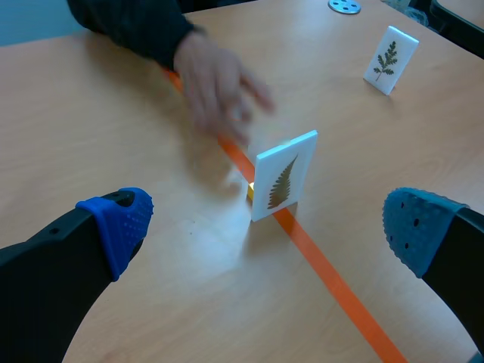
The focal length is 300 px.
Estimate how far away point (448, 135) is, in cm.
42.5
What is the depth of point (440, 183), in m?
0.373
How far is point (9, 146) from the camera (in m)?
0.349
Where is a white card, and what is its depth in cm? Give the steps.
Pixel: (397, 47)
Endpoints: (375, 52), (404, 68)
Apparent size = √((404 − 375)² + (68 − 52)²) = 33 px
True size ≈ 5.4 cm
Depth = focal length × true size / apparent size = 300 × 5.4 / 33 = 49.1 cm
